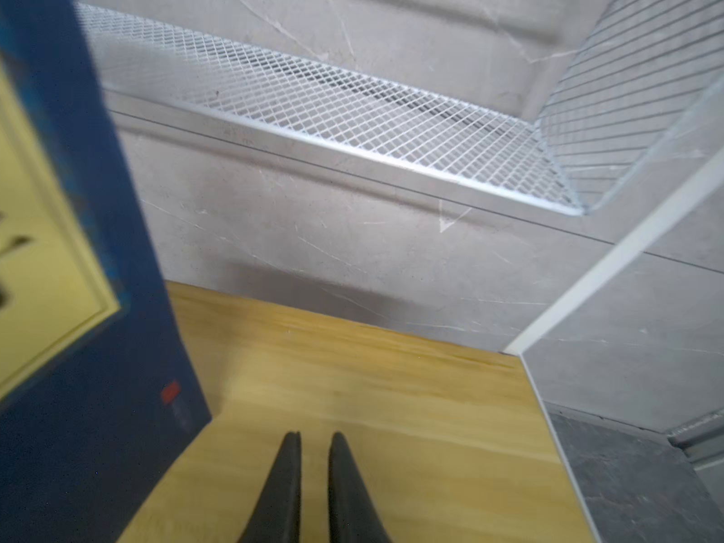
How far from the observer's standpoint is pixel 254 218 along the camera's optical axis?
0.325 metres

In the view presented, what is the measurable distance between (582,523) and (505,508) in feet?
0.112

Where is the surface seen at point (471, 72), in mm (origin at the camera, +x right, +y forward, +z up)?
(78, 239, 137)

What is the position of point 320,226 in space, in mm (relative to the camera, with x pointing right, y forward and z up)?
(-48, 328, 45)

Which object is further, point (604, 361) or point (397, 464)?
point (604, 361)

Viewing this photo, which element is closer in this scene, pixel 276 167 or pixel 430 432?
pixel 430 432

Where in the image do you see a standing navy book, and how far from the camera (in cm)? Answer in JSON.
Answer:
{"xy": [40, 329], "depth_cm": 4.8}

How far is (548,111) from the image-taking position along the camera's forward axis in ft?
0.756

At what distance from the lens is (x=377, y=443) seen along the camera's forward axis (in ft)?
0.460

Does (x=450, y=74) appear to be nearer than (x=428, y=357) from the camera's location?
No

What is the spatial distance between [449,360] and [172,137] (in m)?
0.301

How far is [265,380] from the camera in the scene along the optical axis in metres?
0.143

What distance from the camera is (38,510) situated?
5.9 centimetres

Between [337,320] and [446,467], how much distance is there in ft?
0.279

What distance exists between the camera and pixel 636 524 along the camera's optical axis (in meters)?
0.390

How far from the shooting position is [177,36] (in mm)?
204

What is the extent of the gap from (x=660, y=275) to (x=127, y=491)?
44.8 centimetres

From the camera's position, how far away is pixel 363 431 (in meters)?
0.142
